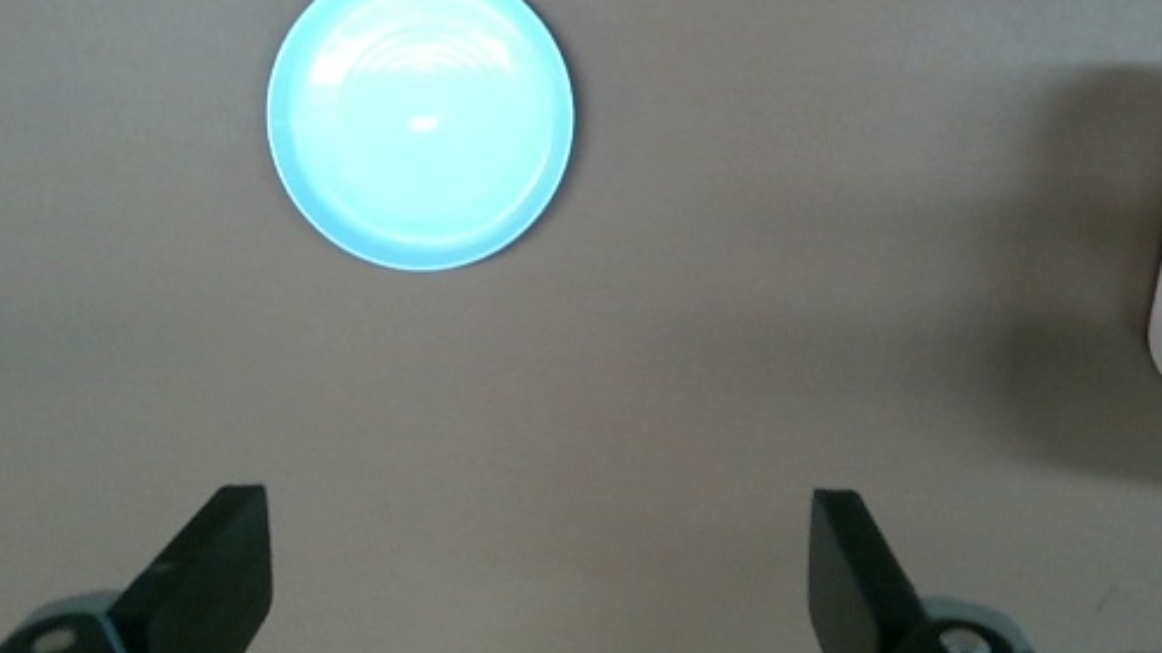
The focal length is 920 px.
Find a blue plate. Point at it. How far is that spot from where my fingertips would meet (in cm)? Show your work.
Where the fingertips would meet: at (539, 541), depth ≈ 16.4 cm
Blue plate: at (417, 88), depth ≈ 55.8 cm
Forward = object depth − fingertip depth = 55.8 − 16.4 = 39.4 cm
Right of the fingertips ≈ -9.9 cm
Down from the fingertips ≈ -12.7 cm
Distance = √(forward² + right² + down²) = √(39.4² + (-9.9)² + (-12.7)²) = 42.6 cm
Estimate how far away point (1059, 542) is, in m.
0.580
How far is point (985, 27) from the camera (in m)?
0.552
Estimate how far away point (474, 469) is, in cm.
58.6
